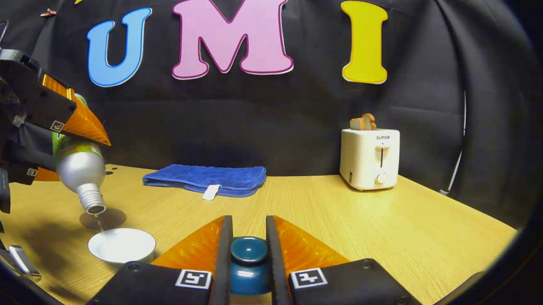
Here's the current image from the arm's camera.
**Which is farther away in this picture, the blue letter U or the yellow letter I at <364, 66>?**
blue letter U

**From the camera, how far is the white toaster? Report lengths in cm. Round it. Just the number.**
44

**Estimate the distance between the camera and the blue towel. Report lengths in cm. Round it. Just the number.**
55

